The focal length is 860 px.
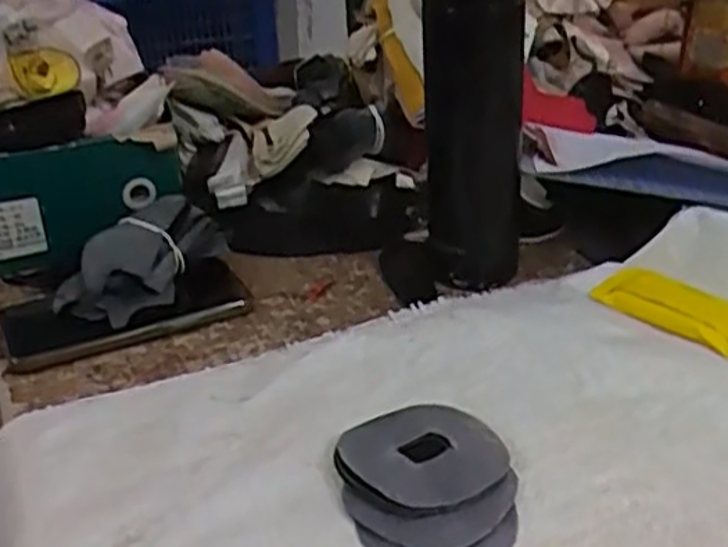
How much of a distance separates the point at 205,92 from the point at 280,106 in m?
0.07

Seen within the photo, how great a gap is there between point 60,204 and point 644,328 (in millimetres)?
415

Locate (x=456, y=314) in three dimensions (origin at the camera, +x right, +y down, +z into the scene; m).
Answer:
(0.062, 0.027, 0.577)

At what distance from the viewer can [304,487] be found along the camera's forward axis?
443 millimetres

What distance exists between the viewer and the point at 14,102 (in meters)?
0.69

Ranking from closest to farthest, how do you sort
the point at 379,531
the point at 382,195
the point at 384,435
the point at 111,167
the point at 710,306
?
the point at 379,531
the point at 384,435
the point at 710,306
the point at 111,167
the point at 382,195

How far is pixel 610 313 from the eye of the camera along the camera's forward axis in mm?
584

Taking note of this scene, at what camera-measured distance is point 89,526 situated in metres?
0.41

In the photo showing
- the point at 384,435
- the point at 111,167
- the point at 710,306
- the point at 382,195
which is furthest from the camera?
the point at 382,195

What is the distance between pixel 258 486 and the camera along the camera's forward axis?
44.3 centimetres

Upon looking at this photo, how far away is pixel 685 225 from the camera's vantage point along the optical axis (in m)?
0.62

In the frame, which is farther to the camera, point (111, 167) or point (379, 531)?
point (111, 167)

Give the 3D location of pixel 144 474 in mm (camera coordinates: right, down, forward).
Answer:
(-114, 105, 448)

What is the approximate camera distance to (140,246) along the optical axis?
23.47 inches

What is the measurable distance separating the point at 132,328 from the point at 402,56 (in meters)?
0.40

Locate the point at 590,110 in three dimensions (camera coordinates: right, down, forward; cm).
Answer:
(20.5, -14.8, 79.3)

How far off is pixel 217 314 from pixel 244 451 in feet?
0.47

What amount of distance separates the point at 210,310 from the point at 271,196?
0.17 meters

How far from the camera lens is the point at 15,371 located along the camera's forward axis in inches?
21.07

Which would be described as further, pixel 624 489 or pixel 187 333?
pixel 187 333

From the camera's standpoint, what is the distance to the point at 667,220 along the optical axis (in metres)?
0.63

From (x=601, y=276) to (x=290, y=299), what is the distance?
22.1 centimetres
